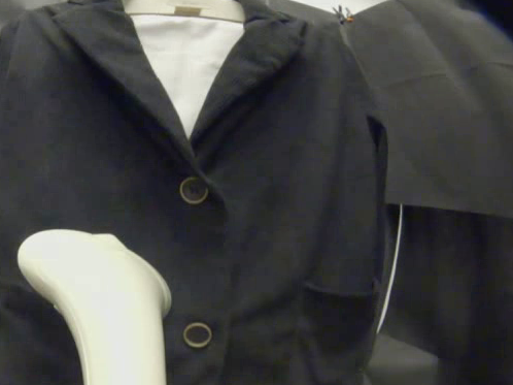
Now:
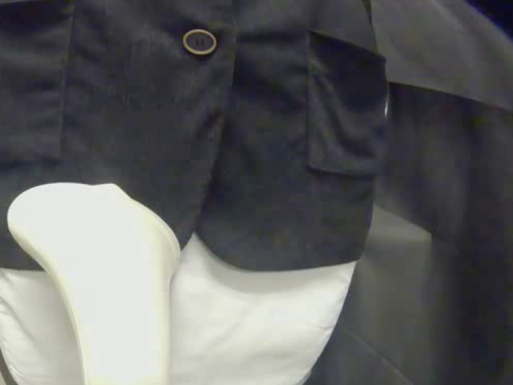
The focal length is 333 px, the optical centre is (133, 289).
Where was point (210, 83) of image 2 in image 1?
[202, 362]
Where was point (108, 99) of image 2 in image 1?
hidden
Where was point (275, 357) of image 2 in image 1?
out of view
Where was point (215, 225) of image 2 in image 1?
out of view
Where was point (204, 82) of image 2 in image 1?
[197, 362]
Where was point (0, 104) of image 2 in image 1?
[39, 379]
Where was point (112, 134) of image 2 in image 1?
out of view
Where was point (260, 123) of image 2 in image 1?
out of view
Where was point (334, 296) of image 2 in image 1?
out of view
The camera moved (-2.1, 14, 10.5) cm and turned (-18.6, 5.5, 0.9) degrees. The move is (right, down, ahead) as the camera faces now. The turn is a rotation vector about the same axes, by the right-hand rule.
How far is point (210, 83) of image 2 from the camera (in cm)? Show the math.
In image 1: (202, 362)
Lens distortion: too large to triangulate
Depth ≈ 18.0 cm
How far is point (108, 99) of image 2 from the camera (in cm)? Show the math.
In image 1: hidden, so can't triangulate
Depth ≈ 18.4 cm
